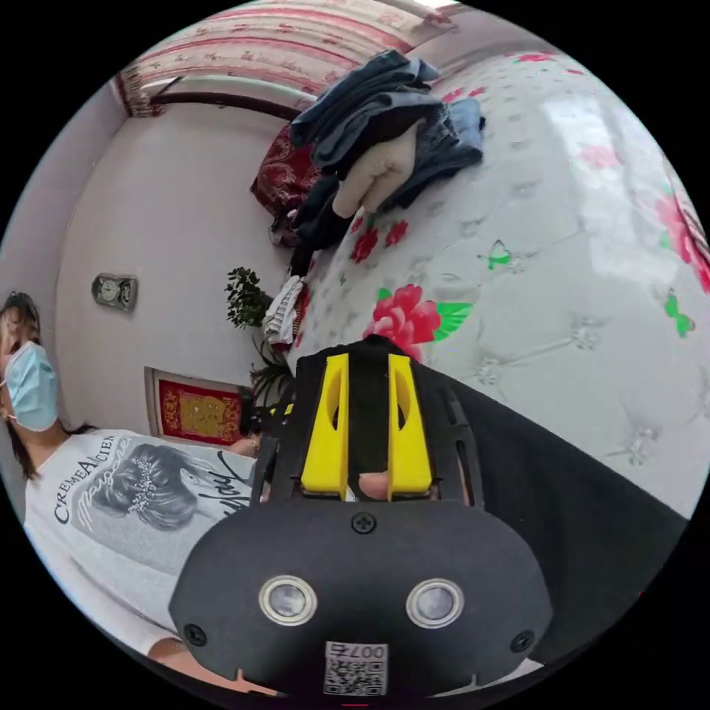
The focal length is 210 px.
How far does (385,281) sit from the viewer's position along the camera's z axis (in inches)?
17.43

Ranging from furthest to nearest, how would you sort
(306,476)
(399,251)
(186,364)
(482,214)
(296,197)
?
1. (186,364)
2. (296,197)
3. (399,251)
4. (482,214)
5. (306,476)

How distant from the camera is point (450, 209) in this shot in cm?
30.7

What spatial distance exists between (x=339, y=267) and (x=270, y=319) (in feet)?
1.42

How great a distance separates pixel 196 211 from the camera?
108.5cm

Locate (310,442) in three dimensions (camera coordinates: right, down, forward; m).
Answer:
(-0.017, 0.030, 0.072)

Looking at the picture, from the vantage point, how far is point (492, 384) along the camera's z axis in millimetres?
206

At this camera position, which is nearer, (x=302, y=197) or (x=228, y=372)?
(x=302, y=197)

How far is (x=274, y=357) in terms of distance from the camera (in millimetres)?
1649

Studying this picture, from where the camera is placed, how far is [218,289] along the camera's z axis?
140.5 centimetres

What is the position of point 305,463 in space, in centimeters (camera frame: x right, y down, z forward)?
(-1.8, 3.5, 6.5)

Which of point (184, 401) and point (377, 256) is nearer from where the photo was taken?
point (377, 256)

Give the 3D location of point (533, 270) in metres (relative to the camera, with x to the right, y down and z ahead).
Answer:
(0.210, -0.108, 0.178)

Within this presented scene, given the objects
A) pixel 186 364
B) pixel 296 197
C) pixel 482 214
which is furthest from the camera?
pixel 186 364

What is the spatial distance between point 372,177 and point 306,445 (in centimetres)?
55.1

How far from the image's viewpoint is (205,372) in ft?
5.08

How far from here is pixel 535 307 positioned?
0.18 metres

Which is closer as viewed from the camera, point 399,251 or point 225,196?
point 399,251

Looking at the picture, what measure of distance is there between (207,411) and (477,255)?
8.005 feet

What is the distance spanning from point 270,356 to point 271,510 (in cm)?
174.8

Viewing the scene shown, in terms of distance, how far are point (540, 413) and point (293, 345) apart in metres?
1.00

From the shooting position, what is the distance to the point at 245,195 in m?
1.24

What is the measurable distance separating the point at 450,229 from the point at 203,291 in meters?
1.78
